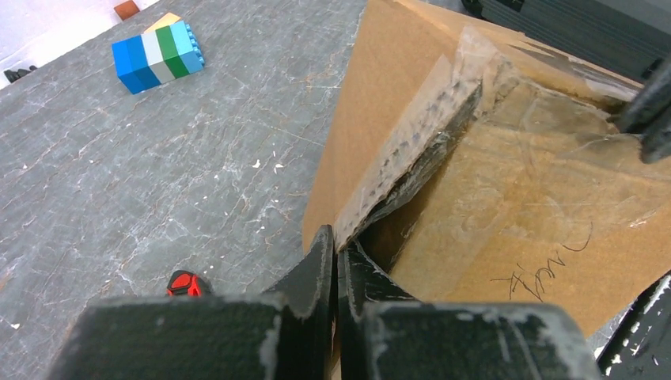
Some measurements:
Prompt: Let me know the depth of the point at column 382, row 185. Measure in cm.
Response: 10.0 cm

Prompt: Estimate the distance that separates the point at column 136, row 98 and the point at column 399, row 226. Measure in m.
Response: 0.451 m

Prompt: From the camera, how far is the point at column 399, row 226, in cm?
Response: 10.6 cm

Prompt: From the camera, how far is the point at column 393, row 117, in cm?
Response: 12.1 cm

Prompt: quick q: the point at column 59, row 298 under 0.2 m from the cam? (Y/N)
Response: N

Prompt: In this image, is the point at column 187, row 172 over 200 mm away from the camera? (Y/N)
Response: Y

